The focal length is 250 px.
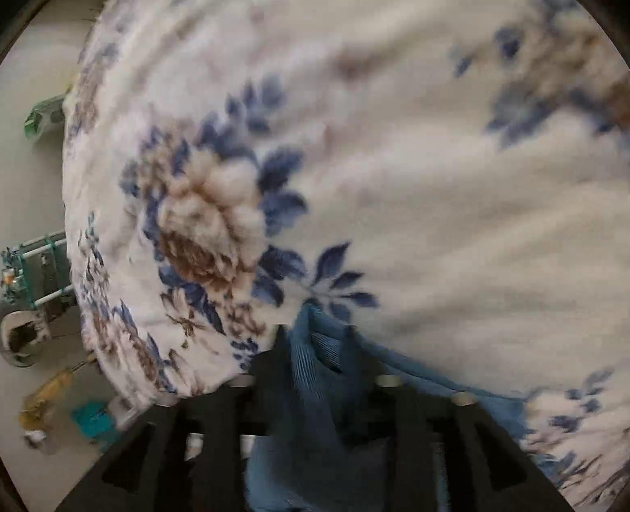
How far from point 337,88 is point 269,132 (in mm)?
40

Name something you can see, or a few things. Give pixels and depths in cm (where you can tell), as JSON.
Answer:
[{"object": "green rack", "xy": [44, 273]}, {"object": "blanket", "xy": [397, 176], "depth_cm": 9.4}, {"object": "pale floor", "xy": [28, 188]}]

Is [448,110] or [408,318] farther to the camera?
[408,318]

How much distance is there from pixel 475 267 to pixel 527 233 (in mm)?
30

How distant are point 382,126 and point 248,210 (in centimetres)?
7.9

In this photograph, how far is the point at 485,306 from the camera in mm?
94

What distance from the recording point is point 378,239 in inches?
4.14

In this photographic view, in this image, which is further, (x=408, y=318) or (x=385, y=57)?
(x=408, y=318)

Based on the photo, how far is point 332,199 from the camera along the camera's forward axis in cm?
10.6

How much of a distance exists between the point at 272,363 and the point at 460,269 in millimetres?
87

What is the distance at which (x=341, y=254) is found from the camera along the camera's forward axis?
0.11m

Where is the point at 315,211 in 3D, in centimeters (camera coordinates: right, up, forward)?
(0.0, 2.0, 11.0)

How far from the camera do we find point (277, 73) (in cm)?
10.0

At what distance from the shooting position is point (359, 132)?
0.09m

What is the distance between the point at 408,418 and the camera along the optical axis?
59 mm

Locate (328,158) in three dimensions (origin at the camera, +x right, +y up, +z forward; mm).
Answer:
(6, 42, 102)

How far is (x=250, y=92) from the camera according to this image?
0.359 feet
